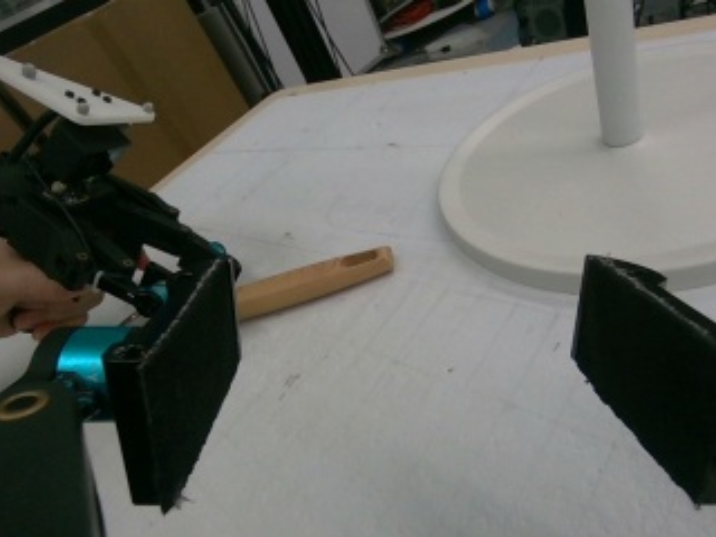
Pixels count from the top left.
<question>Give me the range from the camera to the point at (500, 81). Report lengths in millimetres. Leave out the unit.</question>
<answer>409</answer>
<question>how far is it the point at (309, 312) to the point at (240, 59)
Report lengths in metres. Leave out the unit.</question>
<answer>1.966</answer>
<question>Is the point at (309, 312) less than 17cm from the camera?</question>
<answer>no</answer>
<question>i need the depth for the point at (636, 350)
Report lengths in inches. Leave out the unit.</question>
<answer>3.2</answer>
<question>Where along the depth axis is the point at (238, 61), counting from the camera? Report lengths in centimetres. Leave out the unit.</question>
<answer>198.3</answer>
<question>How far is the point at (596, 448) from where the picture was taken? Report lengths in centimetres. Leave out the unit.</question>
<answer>16.2</answer>
